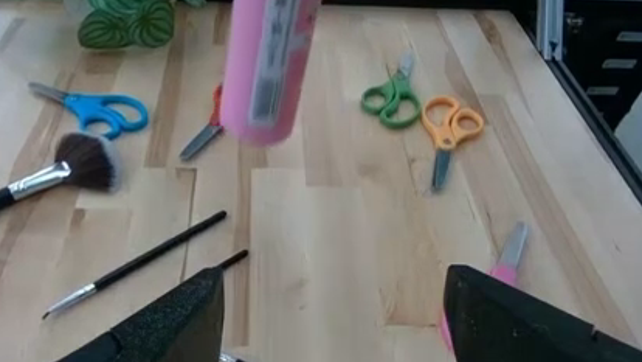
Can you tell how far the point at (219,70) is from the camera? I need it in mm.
503

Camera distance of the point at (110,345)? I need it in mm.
67

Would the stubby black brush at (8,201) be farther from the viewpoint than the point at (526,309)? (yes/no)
Yes.

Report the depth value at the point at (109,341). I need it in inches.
2.7

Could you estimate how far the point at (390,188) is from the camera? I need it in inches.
16.2

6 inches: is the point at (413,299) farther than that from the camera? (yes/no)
Yes.

